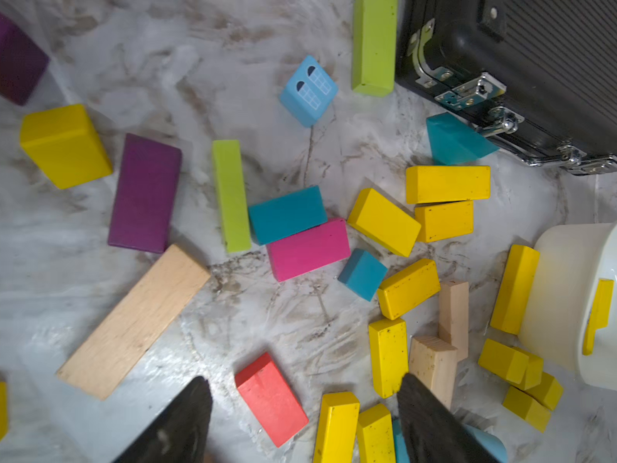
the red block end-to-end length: 0.06 meters.
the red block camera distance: 0.19 meters.
